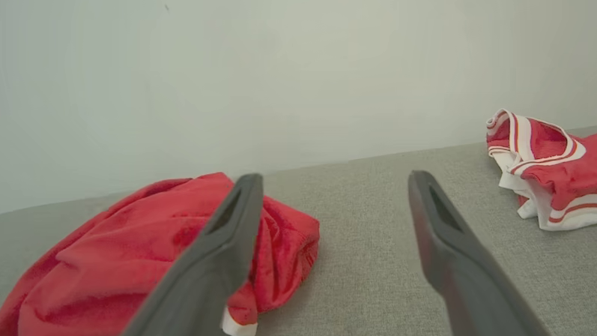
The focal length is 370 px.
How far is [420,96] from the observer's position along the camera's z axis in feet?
1.915

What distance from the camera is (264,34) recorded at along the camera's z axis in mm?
599

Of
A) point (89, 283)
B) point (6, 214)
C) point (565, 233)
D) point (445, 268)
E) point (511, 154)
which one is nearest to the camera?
point (445, 268)

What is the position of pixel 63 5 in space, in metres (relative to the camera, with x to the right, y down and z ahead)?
(-0.388, -0.270, 0.650)

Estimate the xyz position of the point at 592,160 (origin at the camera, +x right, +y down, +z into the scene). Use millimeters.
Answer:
(242, -6, 269)

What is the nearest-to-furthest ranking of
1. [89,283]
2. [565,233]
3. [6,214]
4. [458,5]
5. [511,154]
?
1. [89,283]
2. [565,233]
3. [511,154]
4. [458,5]
5. [6,214]

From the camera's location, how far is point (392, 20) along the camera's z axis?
21.64 inches

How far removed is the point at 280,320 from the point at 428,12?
0.489 m

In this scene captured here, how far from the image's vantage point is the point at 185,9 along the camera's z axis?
2.000 ft

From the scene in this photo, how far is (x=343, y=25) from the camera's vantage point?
0.567 metres

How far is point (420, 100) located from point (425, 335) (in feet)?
1.471

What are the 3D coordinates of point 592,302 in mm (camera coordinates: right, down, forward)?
(182, 84, 200)

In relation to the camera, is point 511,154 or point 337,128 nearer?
point 511,154

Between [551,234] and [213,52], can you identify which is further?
[213,52]

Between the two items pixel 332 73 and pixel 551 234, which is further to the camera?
pixel 332 73

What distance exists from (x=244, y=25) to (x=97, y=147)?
1.247 ft

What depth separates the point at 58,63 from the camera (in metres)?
0.693

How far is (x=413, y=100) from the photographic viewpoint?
0.589m

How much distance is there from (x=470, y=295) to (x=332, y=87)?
1.854 feet

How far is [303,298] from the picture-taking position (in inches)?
10.44

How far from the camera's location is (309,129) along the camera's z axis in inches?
25.41

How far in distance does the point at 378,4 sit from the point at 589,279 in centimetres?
46.8

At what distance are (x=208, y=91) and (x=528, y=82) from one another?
532 millimetres
